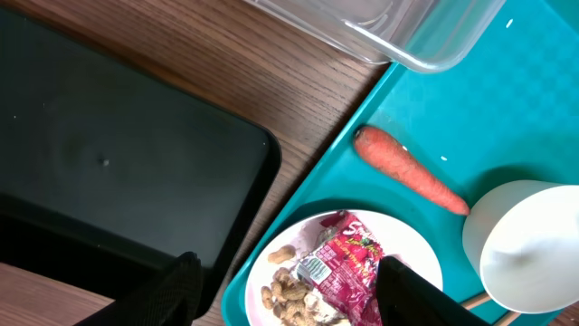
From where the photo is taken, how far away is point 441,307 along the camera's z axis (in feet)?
0.202

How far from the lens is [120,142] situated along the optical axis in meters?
0.247

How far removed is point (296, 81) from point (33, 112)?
0.217 metres

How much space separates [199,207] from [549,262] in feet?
1.094

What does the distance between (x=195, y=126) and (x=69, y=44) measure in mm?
112

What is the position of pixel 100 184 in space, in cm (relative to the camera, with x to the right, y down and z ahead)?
(-16.7, 1.8, 25.6)

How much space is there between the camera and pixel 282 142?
25.5 centimetres

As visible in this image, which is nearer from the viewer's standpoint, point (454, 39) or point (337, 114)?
point (454, 39)

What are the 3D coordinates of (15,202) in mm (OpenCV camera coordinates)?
(-244, 34, 258)

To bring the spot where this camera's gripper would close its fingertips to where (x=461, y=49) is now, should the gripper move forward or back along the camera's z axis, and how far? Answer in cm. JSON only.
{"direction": "forward", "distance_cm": 4.2}

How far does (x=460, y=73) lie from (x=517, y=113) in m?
0.065

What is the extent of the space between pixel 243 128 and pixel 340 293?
17.2cm

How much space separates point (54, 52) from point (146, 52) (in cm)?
6.9

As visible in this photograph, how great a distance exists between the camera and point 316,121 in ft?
0.824

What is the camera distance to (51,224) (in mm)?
265

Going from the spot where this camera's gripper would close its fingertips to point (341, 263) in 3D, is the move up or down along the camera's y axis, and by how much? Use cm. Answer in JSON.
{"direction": "down", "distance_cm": 5.5}

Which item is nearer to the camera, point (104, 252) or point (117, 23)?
point (117, 23)

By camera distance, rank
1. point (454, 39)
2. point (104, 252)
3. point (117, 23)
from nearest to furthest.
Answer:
point (454, 39), point (117, 23), point (104, 252)

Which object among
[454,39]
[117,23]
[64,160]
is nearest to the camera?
[454,39]

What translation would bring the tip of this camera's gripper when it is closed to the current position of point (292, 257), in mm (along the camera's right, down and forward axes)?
(3, 55, 182)

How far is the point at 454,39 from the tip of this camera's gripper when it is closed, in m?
0.133

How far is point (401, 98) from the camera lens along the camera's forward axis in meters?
0.245

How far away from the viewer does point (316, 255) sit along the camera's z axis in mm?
248

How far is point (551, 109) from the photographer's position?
253 millimetres

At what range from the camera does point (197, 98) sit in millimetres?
241

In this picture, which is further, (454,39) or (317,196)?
(317,196)

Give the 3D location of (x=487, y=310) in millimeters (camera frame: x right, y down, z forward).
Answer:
(211, 157, 312)
